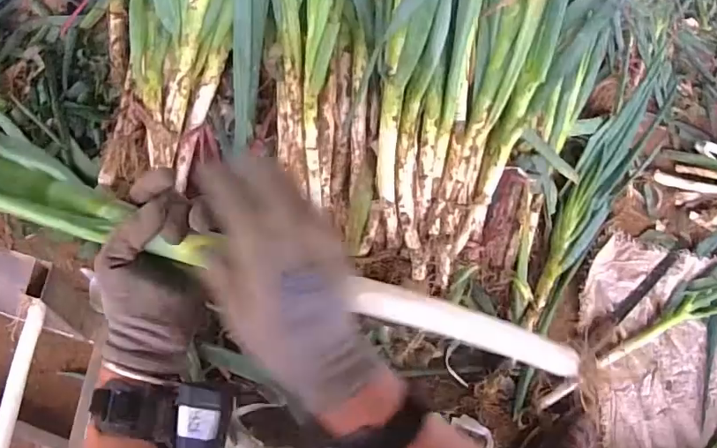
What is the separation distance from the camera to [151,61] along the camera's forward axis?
32.31 inches

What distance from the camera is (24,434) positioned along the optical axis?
0.695 metres

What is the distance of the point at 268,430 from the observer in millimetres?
772

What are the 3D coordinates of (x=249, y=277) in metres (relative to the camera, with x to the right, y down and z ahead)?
(-0.066, 0.033, 0.324)

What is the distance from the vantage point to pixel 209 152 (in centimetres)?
90.0

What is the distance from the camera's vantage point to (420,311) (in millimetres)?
390

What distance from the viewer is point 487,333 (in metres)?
0.399

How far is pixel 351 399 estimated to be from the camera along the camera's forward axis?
33.3cm

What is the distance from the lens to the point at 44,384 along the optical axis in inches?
30.03

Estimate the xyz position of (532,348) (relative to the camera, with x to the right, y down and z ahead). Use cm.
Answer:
(13.6, 9.7, 40.2)

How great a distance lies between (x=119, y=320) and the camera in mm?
343
